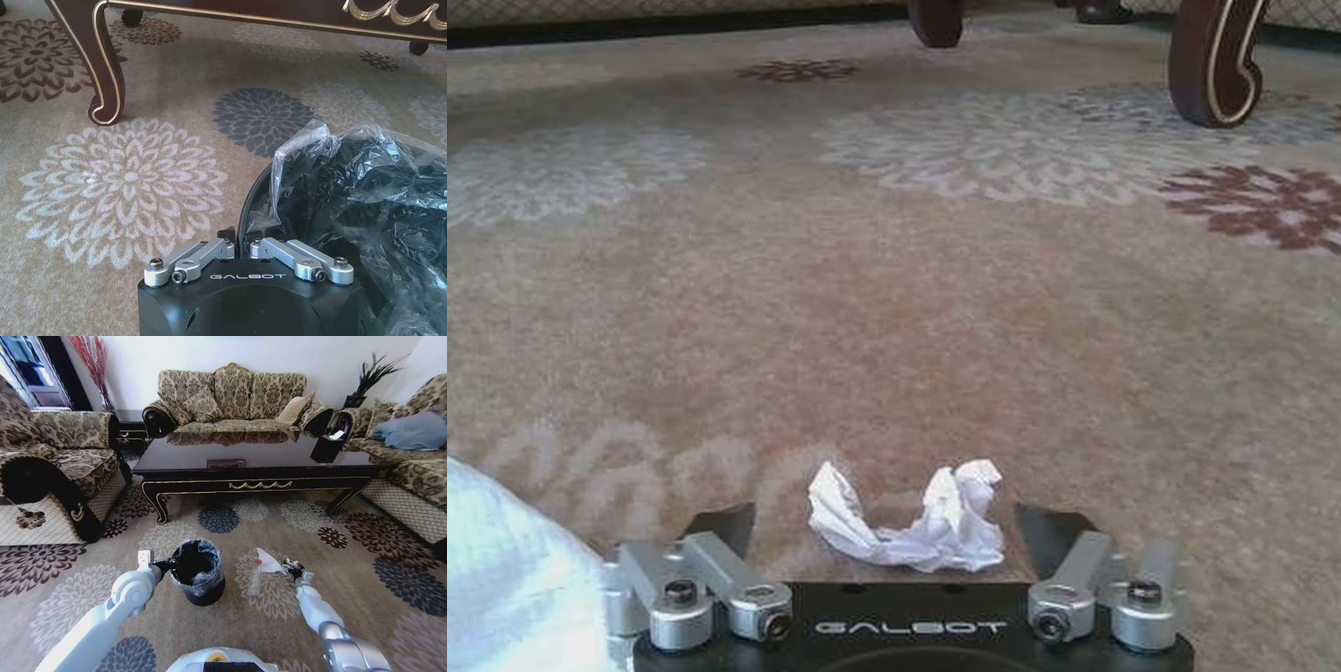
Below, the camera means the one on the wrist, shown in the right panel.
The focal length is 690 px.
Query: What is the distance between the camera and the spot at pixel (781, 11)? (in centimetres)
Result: 167.0 cm
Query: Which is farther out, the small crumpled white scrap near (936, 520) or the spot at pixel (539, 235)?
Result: The spot at pixel (539, 235)
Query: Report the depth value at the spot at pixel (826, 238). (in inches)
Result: 19.9 in
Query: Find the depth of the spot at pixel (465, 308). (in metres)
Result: 0.405 m
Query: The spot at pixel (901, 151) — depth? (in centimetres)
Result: 70.6 cm
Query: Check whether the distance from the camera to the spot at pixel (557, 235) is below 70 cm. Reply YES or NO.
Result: YES
